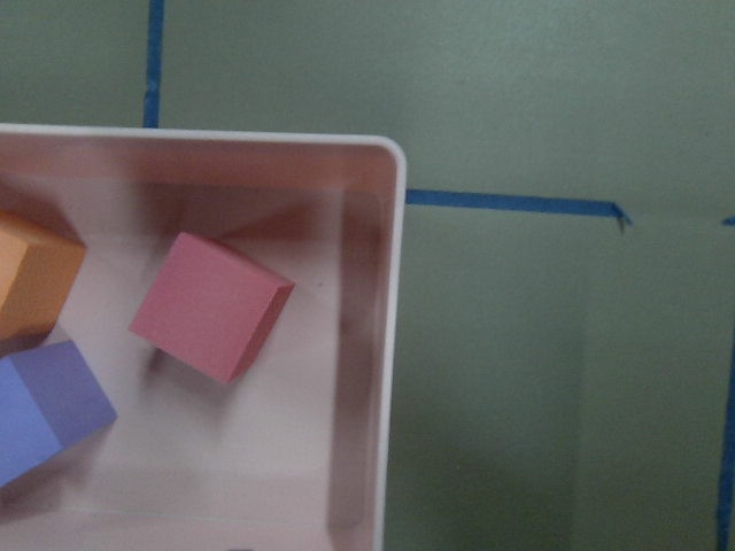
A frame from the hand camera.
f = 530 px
Query: Find the distance between the point at (629, 290) and the camera. Measure in mm.
Result: 347
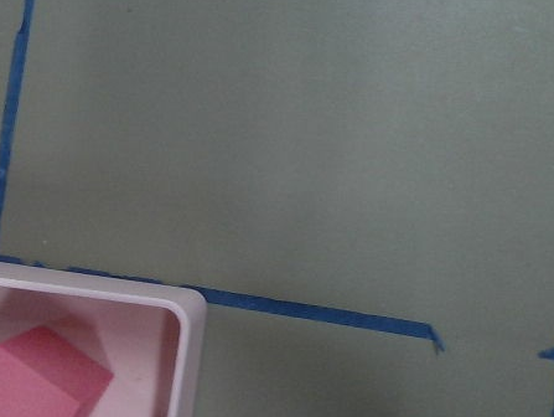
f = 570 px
Query: Find the distance between the point at (68, 112) and the camera. Measure in mm.
Result: 400
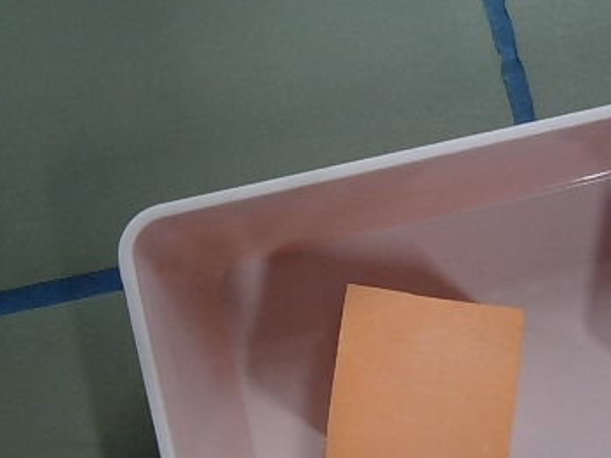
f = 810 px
Query: Find the distance between the point at (425, 411) and the camera. Measure in mm.
Result: 275
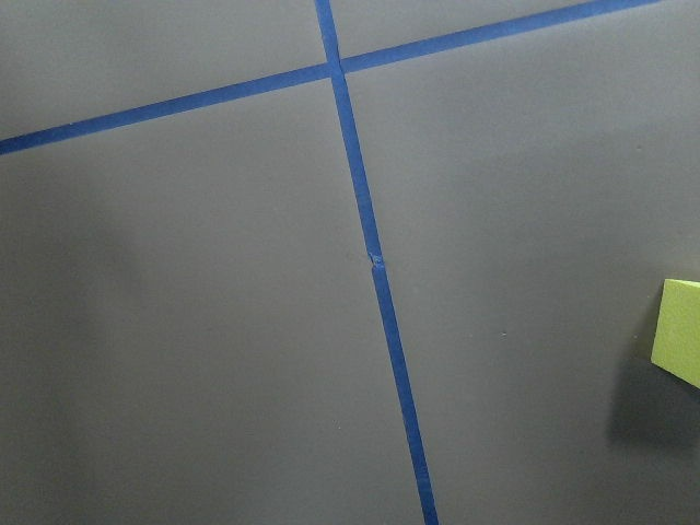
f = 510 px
Query: Find the distance between the point at (630, 501) and the camera. Measure in mm.
Result: 369
